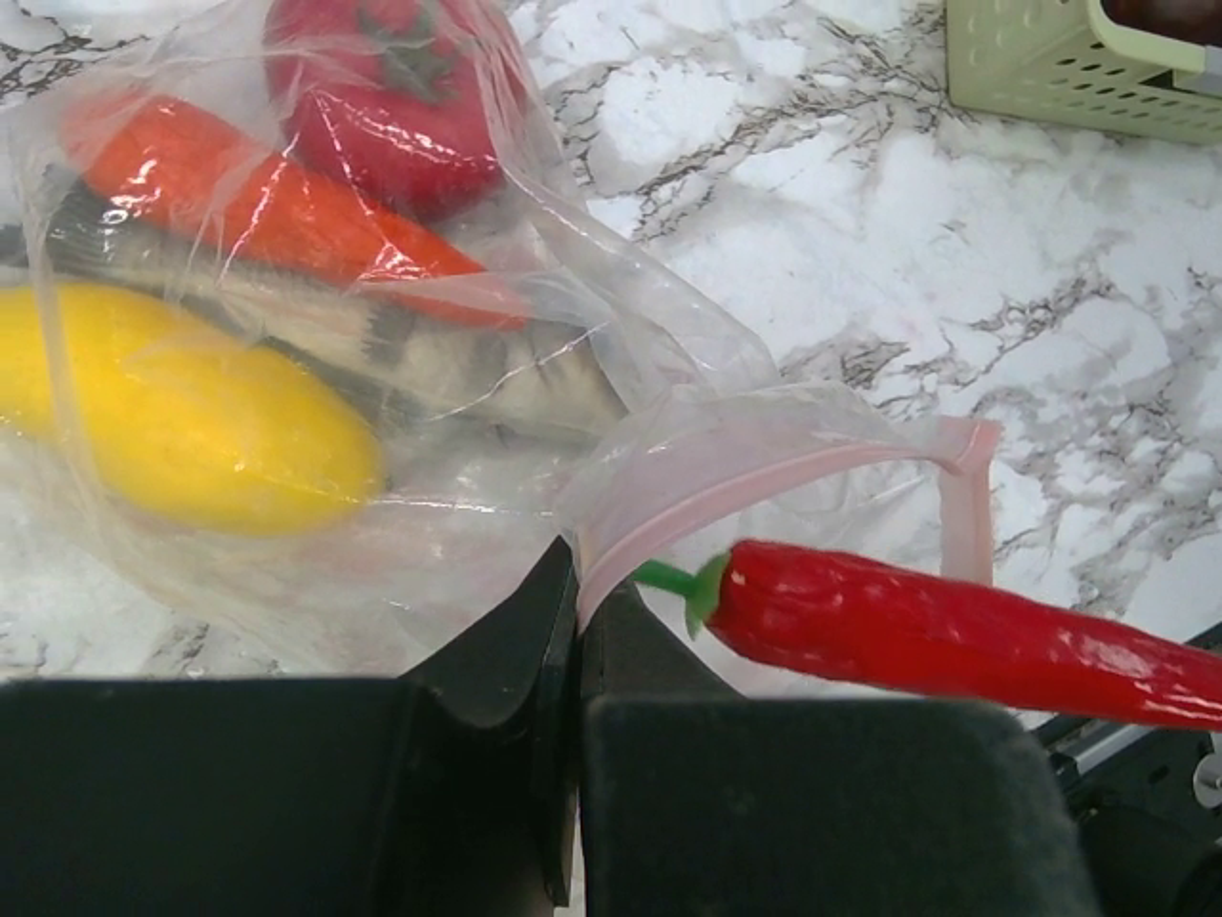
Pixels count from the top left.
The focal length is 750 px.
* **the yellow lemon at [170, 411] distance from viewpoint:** 22.9 centimetres.
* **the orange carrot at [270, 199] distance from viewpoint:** 24.2 centimetres.
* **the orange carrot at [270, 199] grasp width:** 3.6 centimetres.
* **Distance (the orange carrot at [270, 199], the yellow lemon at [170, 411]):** 7.6 centimetres.
